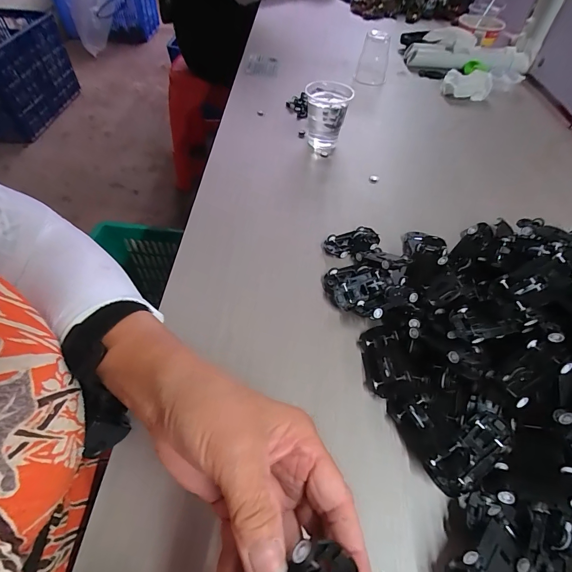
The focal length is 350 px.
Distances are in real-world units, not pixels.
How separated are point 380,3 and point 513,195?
2.222 ft

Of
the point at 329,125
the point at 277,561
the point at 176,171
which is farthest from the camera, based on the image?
the point at 176,171

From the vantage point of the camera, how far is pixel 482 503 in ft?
0.75

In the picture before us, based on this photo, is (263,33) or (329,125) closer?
(329,125)

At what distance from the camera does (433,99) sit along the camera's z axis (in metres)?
0.64

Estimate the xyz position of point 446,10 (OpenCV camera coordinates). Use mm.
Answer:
(420, -720, 904)

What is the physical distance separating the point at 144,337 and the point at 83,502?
13.7 centimetres

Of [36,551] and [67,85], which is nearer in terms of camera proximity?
[36,551]

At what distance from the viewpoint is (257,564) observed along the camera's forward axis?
14.8cm

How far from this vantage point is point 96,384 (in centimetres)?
23.0

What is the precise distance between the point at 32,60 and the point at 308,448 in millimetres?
2392

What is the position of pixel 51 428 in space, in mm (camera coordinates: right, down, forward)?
(-131, 79, 193)

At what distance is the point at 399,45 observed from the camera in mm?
755

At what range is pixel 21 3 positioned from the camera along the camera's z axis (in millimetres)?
1993

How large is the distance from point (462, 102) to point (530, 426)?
0.59 m

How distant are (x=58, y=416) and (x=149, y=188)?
61.37 inches

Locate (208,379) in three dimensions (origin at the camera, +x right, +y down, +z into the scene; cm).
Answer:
(-4.2, 5.1, 18.6)

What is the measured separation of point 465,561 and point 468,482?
0.184 feet

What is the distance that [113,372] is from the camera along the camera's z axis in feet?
0.71

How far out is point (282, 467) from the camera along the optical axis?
0.18m

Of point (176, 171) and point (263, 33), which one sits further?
point (176, 171)

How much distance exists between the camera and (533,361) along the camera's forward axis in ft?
0.82

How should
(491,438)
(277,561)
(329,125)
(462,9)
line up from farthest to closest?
(462,9)
(329,125)
(491,438)
(277,561)
